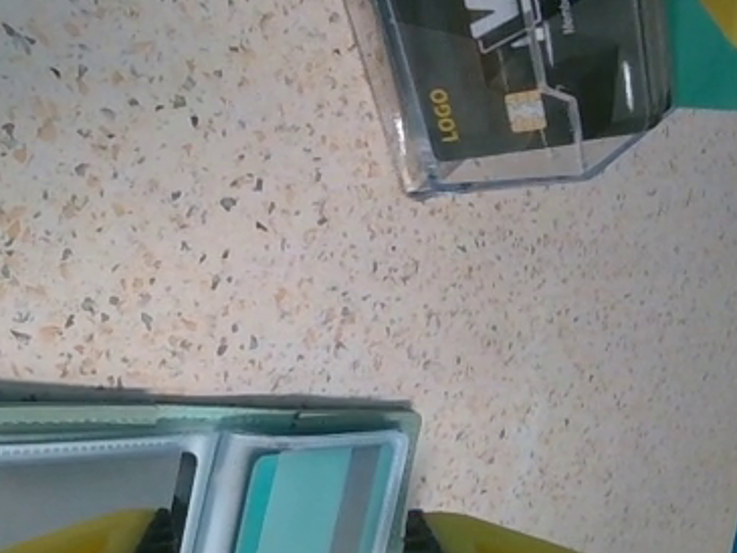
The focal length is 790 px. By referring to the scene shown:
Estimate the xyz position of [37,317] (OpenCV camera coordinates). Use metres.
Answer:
(-0.064, 0.008, 0.147)

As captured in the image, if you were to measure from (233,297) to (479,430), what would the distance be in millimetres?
131

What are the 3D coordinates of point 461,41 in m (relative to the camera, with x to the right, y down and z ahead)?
(0.022, -0.057, 0.193)

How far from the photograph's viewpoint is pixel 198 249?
0.570ft

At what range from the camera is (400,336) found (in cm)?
23.8

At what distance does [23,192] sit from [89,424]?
0.160 feet

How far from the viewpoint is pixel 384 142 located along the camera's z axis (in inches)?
8.49

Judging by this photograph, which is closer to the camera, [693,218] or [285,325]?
[285,325]

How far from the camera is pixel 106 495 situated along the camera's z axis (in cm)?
15.4

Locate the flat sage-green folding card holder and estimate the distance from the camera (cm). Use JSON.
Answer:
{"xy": [37, 475], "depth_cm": 14.2}

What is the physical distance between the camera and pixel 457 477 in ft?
0.908

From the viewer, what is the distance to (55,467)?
144 millimetres

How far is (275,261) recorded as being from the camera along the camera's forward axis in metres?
0.193

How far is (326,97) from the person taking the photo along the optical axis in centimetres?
19.6

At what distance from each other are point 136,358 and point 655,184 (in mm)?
266

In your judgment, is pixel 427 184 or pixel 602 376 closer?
pixel 427 184

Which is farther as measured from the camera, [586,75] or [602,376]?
[602,376]

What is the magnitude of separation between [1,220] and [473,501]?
20.5 centimetres
